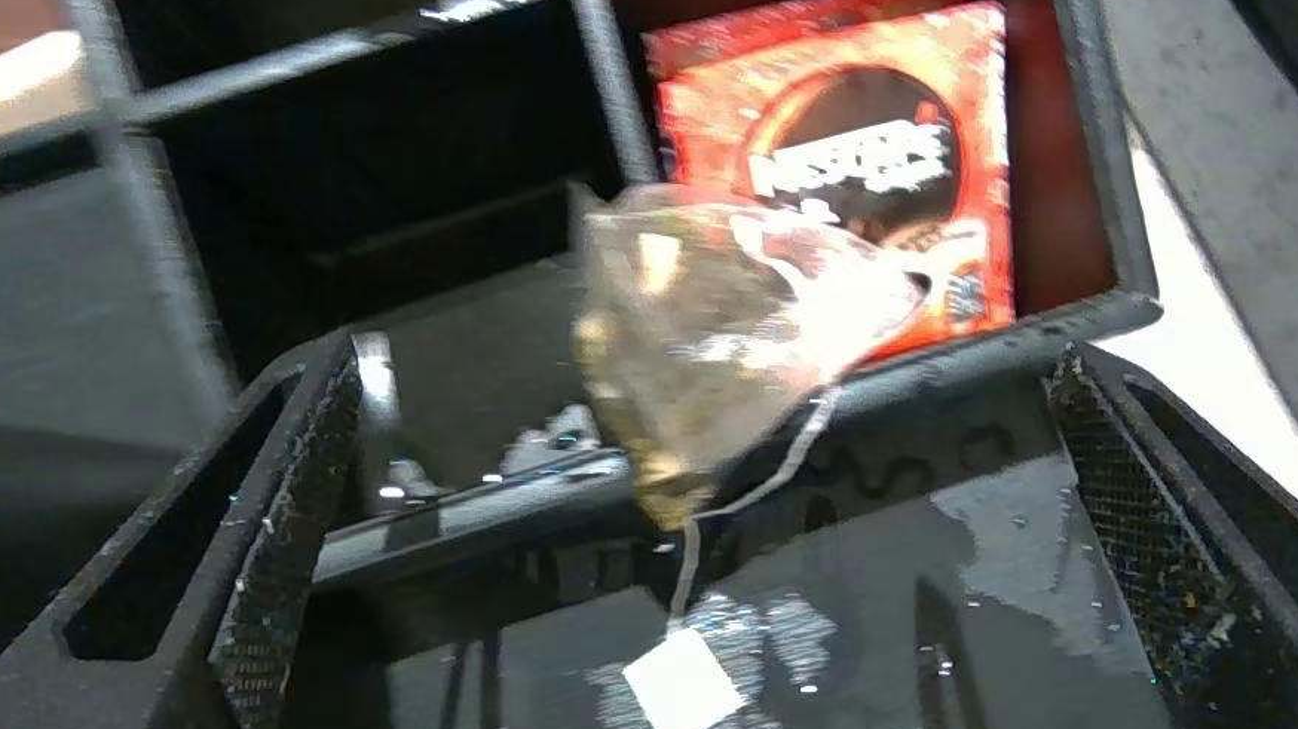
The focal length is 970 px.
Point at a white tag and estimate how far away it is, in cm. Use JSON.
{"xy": [682, 683], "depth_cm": 21.6}
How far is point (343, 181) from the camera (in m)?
0.193
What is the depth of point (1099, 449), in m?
0.108
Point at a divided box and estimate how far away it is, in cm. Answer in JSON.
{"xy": [1096, 138], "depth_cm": 16.6}
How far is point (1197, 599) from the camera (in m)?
0.088
